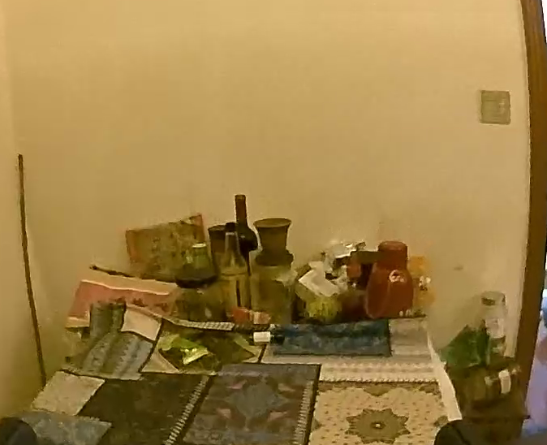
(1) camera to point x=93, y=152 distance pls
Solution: 1.35 m.
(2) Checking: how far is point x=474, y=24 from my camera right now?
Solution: 1.16 m.
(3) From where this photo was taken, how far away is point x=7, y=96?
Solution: 1.34 m.
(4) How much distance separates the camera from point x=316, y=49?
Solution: 1.23 m.
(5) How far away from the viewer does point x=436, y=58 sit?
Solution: 1.19 m.
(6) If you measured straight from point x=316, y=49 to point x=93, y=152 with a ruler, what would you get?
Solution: 0.68 m.
